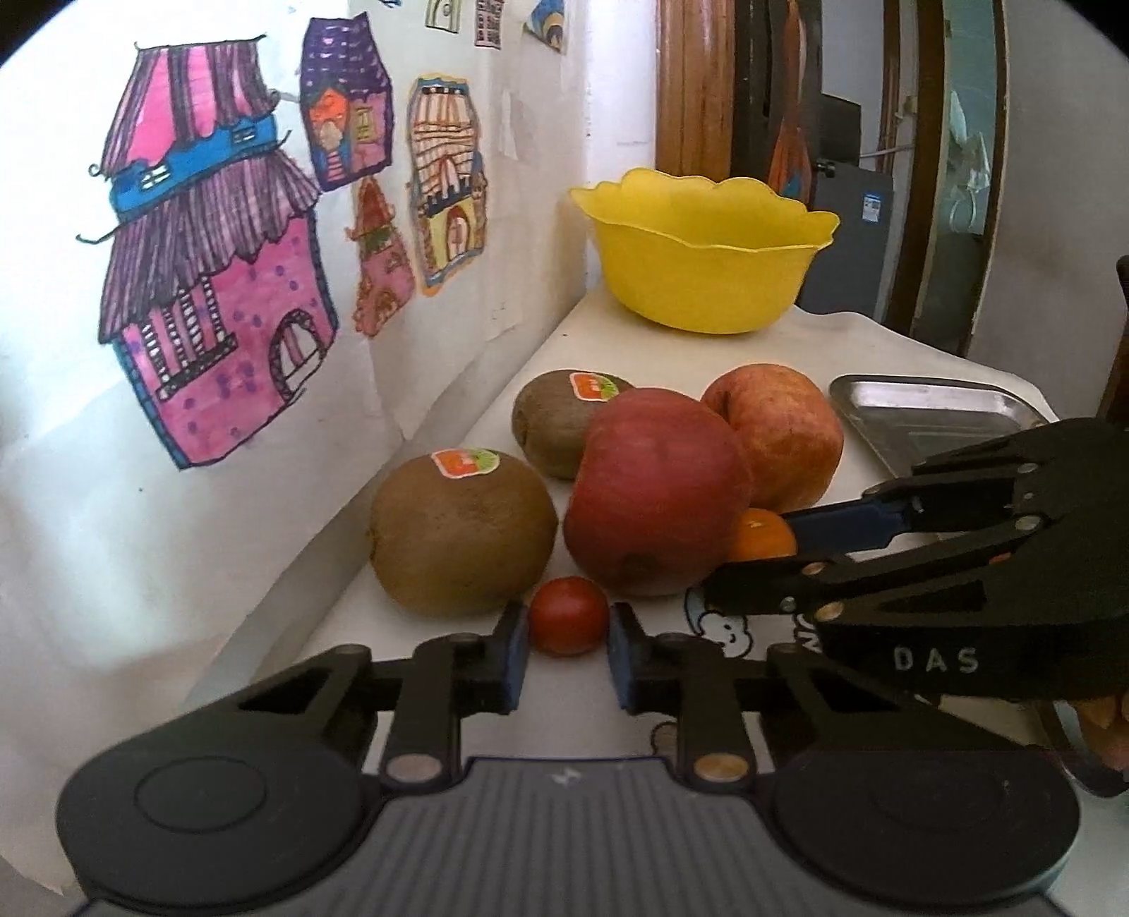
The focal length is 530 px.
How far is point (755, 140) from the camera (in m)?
0.61
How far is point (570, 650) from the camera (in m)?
0.15
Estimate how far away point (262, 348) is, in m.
0.12
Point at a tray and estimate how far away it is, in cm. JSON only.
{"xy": [907, 418], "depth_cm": 29.9}
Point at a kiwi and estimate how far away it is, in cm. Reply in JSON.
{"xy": [464, 536], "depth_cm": 15.5}
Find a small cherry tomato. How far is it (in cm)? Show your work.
Pixel: (570, 612)
Edges: (569, 577), (569, 655)
Apparent size = 655 - 577 = 78 px
Actual size ≈ 2.4 cm
Distance from the camera = focal length · actual size / apparent size = 530 · 2.4 / 78 = 16.3 cm
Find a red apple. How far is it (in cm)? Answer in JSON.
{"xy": [777, 412], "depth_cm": 18.7}
